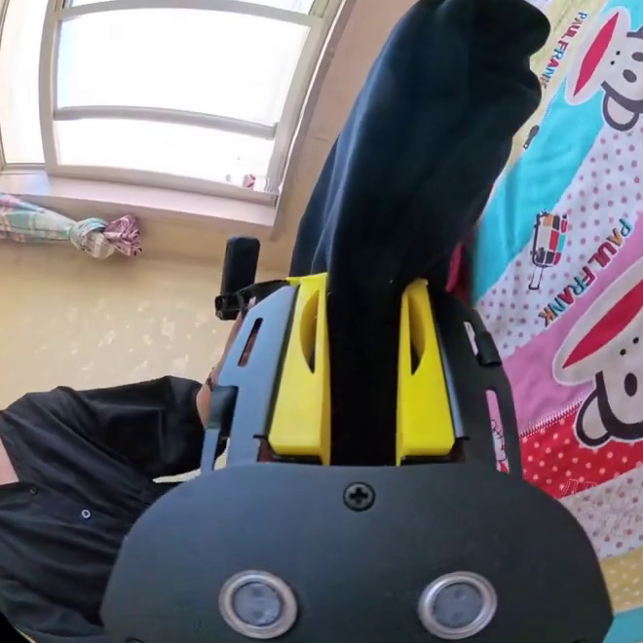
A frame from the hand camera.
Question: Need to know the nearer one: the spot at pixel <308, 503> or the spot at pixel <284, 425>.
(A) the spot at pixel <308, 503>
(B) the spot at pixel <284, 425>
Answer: (A)

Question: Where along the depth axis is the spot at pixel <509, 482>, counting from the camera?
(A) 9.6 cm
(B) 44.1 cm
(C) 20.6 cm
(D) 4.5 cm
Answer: (D)

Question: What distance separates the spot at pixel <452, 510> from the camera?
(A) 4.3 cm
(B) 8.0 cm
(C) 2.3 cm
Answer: (A)

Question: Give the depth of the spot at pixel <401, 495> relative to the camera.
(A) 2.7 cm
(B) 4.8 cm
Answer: (B)

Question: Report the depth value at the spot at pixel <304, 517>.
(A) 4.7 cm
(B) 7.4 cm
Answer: (A)

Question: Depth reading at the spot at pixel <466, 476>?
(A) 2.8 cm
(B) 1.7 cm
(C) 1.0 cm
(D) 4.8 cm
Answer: (D)

